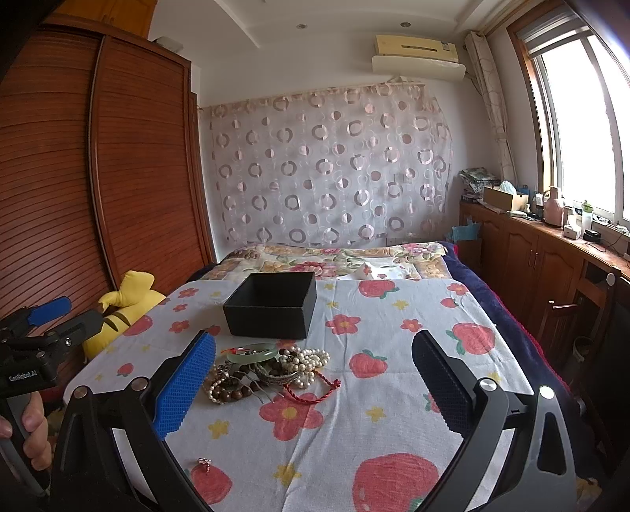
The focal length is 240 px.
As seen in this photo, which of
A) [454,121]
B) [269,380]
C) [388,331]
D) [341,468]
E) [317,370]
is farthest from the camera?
[454,121]

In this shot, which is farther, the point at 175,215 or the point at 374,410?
the point at 175,215

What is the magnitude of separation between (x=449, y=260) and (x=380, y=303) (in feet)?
3.29

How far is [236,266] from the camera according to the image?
4.361ft

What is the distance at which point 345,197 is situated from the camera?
6.996ft

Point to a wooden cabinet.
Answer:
(543, 256)

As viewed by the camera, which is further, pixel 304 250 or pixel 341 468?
pixel 304 250

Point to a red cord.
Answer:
(311,390)

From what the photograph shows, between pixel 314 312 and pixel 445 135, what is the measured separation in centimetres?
220.7

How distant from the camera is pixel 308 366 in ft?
0.91

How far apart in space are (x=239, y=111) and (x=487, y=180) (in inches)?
93.99

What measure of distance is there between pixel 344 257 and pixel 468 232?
3.561ft

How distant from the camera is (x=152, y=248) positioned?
984mm

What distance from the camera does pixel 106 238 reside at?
68.8 centimetres

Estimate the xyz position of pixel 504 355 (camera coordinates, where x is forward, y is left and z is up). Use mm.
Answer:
(246, -268, -126)

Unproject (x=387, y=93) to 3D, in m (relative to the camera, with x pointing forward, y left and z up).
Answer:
(1.710, -0.659, 1.544)

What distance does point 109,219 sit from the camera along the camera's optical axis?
706 millimetres

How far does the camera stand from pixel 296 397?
0.815 ft

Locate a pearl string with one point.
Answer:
(305, 360)

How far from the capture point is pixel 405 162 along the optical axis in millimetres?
1920
